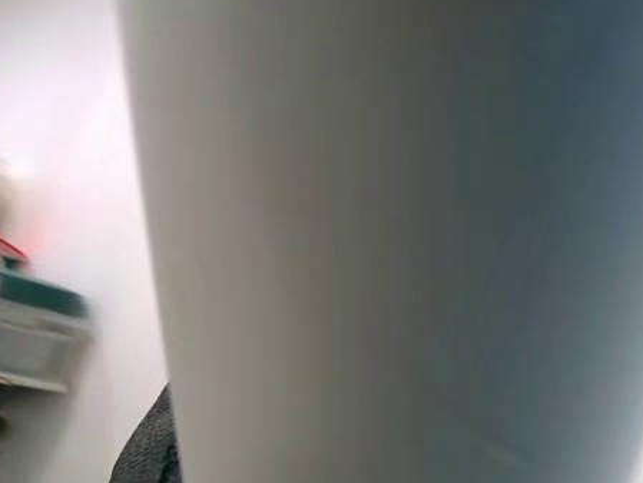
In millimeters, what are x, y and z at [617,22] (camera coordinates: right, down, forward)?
(39, -29, 79)

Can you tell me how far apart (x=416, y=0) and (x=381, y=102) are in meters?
0.013

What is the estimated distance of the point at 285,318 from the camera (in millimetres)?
79

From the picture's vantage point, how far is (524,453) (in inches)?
2.90

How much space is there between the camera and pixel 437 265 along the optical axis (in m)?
0.075

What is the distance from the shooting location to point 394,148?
0.246 ft

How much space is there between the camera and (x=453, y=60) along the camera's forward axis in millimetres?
74

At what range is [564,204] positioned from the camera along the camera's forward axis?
76 millimetres

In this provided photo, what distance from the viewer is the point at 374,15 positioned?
0.076 metres

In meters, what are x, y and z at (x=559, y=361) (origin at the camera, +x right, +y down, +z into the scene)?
(0.030, 0.015, 0.075)

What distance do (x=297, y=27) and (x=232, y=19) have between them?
1.6 centimetres

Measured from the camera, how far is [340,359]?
77 millimetres

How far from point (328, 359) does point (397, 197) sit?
2.3 cm

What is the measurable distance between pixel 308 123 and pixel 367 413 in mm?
39

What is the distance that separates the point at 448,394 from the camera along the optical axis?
0.244 feet

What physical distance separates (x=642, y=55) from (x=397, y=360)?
52 mm

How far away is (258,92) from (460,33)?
3.4 centimetres

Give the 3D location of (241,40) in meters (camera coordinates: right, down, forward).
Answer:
(-0.012, -0.030, 0.088)
